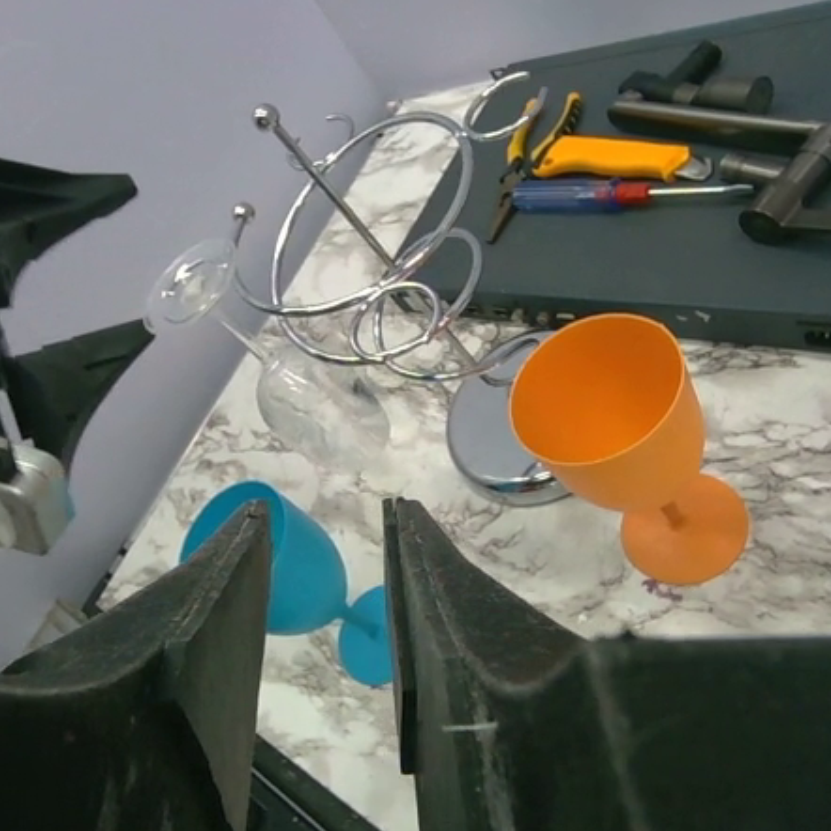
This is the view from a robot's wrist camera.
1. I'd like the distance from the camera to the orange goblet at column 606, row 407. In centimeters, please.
39.8 cm
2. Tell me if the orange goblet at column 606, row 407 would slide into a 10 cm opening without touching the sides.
yes
